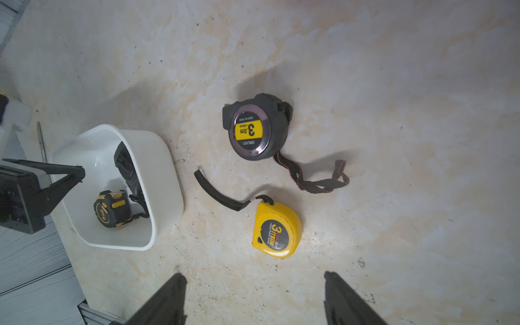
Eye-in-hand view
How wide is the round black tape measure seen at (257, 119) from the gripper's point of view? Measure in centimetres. 6.9
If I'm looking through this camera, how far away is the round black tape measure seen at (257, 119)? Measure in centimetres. 17.2
